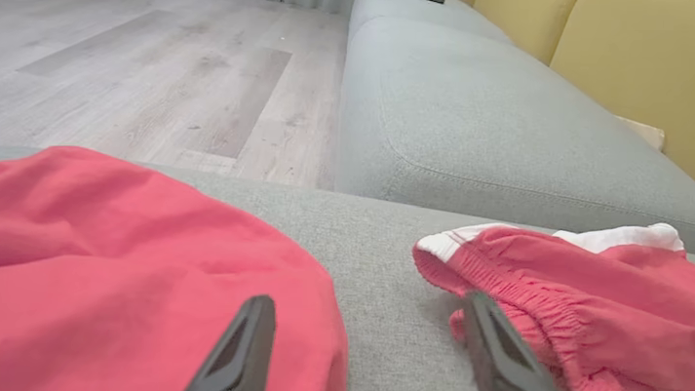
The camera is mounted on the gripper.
### Can you tell me which is farther away, the grey sofa seat at pixel x=473, y=119 or the point at x=30, y=19?
A: the grey sofa seat at pixel x=473, y=119
B: the point at x=30, y=19
B

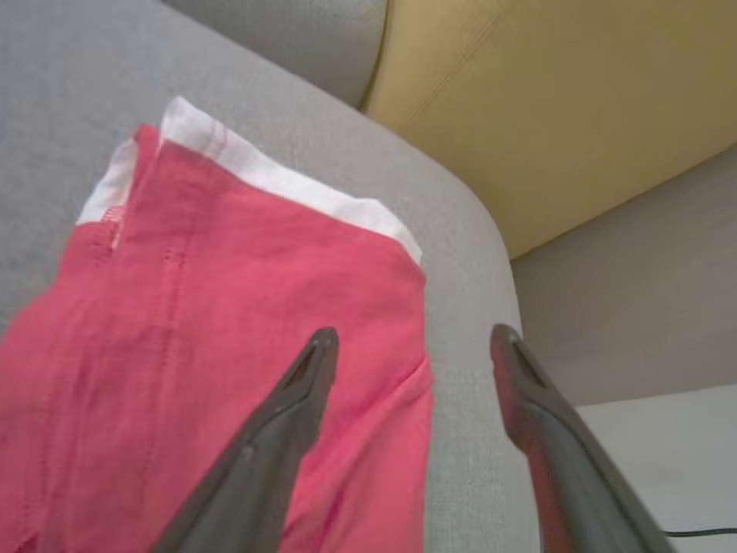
### Can you tell me which is farther away, the point at x=646, y=185 or the point at x=421, y=157?
A: the point at x=421, y=157
B: the point at x=646, y=185
B

